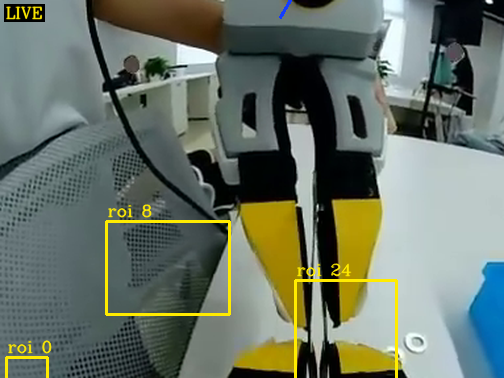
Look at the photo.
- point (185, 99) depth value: 348.6 centimeters.
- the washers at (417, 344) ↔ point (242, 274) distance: 16.6 centimeters.
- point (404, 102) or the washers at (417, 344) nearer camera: The washers at (417, 344).
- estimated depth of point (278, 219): 10.0 centimeters.
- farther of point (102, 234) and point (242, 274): Point (242, 274).
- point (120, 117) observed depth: 22.2 centimeters.
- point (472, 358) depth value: 13.5 centimeters.
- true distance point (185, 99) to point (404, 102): 265.6 centimeters.
